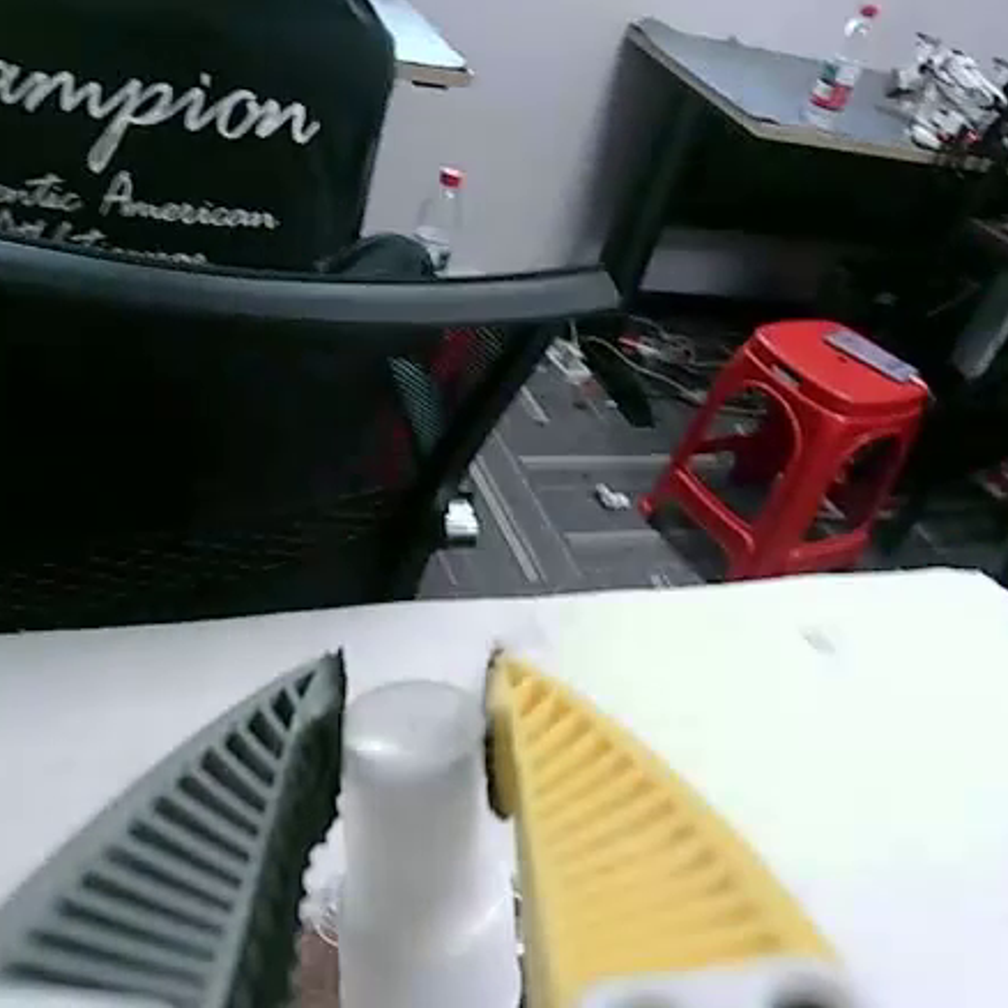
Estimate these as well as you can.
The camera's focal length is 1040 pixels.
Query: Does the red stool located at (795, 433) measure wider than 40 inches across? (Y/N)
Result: N
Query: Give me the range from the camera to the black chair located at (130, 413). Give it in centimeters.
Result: The black chair located at (130, 413) sits about 67.0 centimeters away.
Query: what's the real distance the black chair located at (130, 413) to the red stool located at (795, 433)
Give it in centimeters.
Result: My estimate is 139.8 centimeters.
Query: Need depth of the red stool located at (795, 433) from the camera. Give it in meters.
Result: 1.809 meters.
